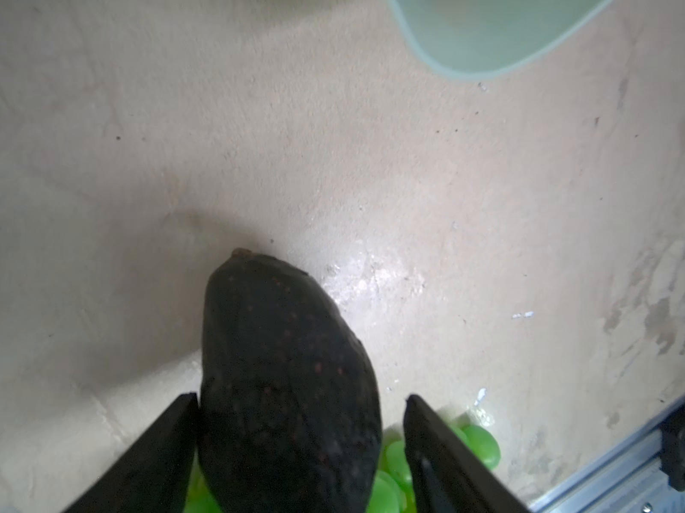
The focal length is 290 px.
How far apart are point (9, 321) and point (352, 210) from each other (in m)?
0.13

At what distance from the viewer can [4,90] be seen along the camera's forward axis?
0.237 ft

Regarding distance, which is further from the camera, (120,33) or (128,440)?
(128,440)

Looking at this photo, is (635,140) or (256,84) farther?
(635,140)

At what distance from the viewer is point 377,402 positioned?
8.7cm

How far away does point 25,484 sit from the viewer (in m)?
0.10

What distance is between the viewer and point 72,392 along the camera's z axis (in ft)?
0.32

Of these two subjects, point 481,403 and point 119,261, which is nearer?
point 119,261

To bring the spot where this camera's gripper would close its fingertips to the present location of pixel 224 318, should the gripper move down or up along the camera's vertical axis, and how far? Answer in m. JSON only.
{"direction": "up", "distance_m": 0.031}

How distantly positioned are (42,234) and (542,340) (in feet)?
0.82

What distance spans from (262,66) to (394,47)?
0.06 meters

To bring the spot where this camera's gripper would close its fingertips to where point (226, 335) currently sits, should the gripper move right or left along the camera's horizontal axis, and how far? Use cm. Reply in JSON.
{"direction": "left", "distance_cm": 1.8}

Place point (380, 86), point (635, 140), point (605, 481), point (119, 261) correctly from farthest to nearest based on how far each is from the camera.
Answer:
point (605, 481) > point (635, 140) > point (380, 86) > point (119, 261)

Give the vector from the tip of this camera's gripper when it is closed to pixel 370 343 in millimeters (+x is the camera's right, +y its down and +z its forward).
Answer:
(28, -9, 52)

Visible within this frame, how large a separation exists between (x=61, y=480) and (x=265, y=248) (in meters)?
0.12

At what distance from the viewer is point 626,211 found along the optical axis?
0.20m

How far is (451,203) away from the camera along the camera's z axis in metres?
0.15

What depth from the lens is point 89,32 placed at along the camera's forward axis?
7.8cm

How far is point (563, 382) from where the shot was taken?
8.32 inches

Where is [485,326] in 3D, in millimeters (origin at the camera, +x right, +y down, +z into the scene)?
(76, 36, 173)

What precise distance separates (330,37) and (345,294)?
0.321 ft

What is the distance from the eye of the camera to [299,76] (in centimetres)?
10.6

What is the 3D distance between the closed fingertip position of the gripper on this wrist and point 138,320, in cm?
6.9

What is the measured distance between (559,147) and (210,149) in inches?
6.80

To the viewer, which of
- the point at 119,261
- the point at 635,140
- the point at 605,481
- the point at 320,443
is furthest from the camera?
the point at 605,481

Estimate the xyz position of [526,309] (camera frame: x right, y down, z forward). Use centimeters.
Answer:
(10.2, 2.8, 18.3)

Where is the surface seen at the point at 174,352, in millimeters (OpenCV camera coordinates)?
(-69, 37, 110)
